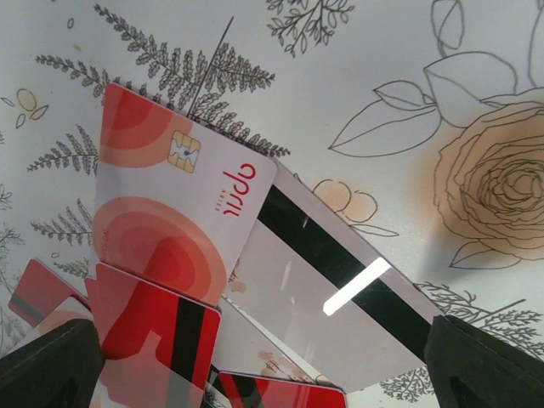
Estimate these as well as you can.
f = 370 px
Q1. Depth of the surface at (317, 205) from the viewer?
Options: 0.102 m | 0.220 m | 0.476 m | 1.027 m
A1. 0.102 m

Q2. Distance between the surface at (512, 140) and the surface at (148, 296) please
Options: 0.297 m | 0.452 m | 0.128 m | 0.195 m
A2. 0.128 m

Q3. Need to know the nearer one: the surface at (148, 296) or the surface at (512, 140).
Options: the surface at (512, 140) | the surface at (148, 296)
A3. the surface at (512, 140)

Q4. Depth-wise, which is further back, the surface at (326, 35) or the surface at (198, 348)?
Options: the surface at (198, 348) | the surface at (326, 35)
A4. the surface at (198, 348)

